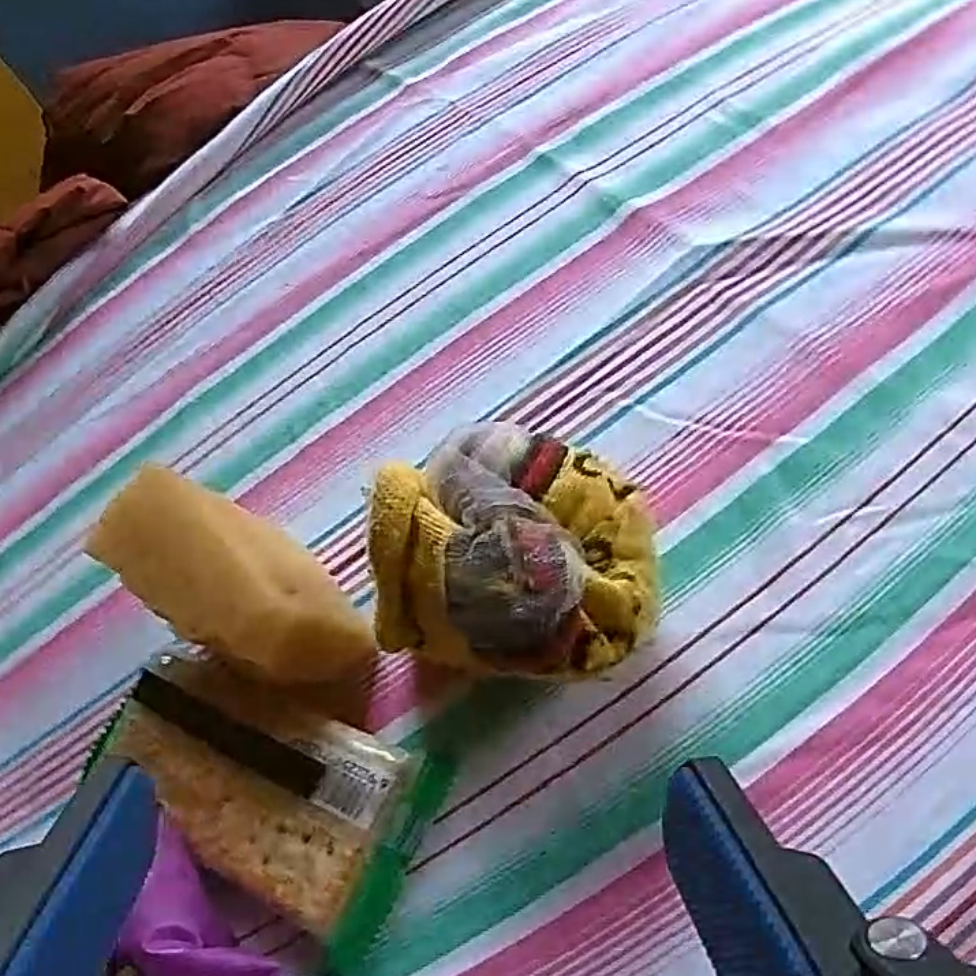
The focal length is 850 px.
Question: If the items were listed from top to bottom as they appear in the image, would the purple packet at 179,972 come before the yellow sponge?
Answer: no

Question: Does a band rising from the image's bottom edge touch the yellow sponge before it touches the purple packet at 179,972?
Answer: no

Question: If one arm comes in from the left edge of the photo and another from the right, which arm is farther from the yellow sponge, right or left?
Answer: right

Question: Suppose the picture is rotated 270 degrees counterclockwise. Is the yellow sponge then in the top or bottom half?
Answer: top

